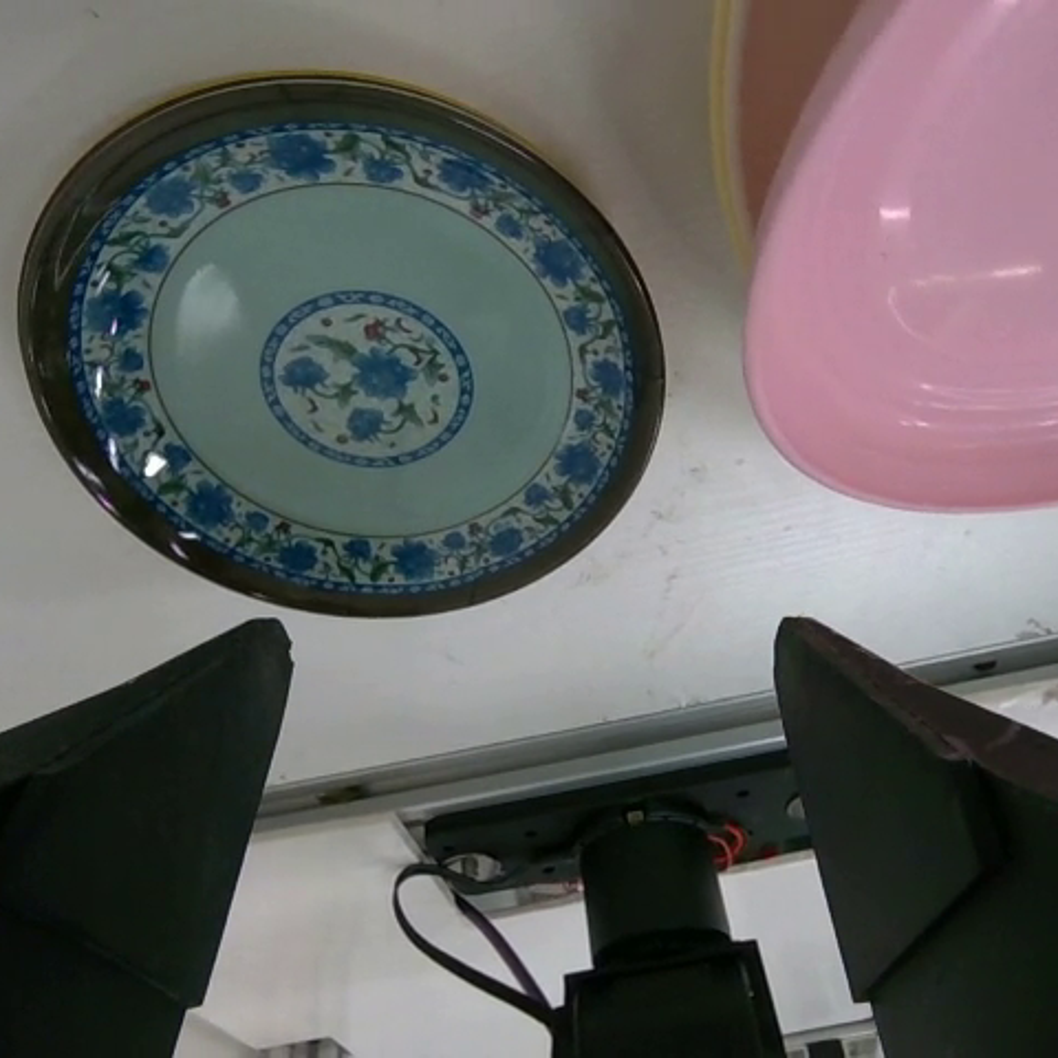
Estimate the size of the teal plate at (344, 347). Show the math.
Actual span ≈ 14.5 cm
Opposite edges: (23, 344), (660, 344)
Span in the image = 660 - 23 = 637 px
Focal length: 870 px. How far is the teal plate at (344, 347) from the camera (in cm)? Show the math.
Depth = focal length · actual span / span in the image = 870 · 14.5 / 637 = 19.8 cm
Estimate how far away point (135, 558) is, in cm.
26.8
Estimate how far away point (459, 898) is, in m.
0.447
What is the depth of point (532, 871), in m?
0.431
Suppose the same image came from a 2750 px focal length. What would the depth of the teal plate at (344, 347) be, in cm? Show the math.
Depth = focal length · actual span / span in the image = 2750 · 14.5 / 637 = 62.6 cm
